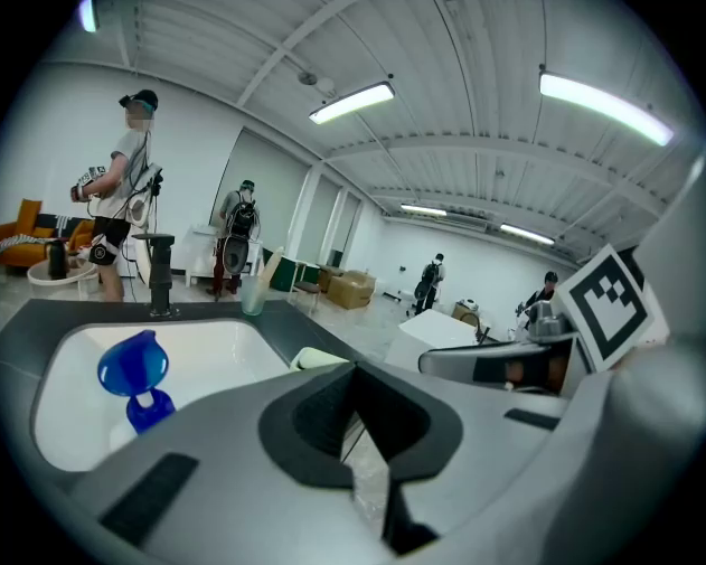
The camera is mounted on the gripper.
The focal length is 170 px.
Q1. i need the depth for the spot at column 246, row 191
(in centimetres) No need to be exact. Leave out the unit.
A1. 166

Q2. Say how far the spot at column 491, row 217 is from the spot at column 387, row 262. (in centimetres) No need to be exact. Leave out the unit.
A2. 292

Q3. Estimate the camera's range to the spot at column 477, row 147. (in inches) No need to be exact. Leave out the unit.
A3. 52

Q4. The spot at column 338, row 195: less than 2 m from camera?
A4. No

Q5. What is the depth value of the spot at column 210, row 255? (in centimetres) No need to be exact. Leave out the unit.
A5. 177

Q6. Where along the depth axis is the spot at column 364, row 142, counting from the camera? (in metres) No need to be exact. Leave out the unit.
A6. 2.25

